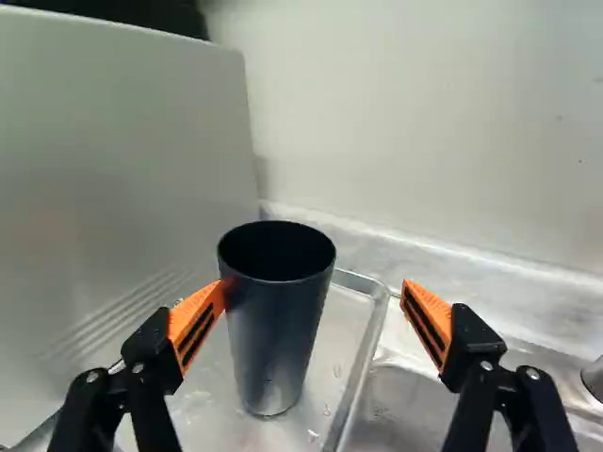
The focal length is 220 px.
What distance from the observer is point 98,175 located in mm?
179

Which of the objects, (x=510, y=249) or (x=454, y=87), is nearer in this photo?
(x=454, y=87)

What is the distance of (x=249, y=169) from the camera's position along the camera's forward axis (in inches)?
13.18

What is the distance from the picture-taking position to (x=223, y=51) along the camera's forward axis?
252 mm

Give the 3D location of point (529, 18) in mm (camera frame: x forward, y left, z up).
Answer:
(206, -214, 212)

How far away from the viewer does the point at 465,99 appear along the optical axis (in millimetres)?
256

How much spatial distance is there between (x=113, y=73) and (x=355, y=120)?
0.265 m

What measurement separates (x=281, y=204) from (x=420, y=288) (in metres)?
0.319

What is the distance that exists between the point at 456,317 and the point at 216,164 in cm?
28.4

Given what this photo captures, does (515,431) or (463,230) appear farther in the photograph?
(463,230)

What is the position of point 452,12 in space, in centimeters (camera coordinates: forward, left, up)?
(23.0, -15.0, 23.4)

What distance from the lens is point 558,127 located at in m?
0.231

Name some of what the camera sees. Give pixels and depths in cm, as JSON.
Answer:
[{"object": "flat pale panel", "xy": [122, 180], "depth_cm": 19.6}]

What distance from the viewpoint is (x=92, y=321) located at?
20.1cm

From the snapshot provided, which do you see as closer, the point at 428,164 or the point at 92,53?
the point at 92,53

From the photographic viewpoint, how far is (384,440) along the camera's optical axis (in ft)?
0.767

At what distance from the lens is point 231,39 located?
1.133 feet

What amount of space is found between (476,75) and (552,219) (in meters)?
0.194
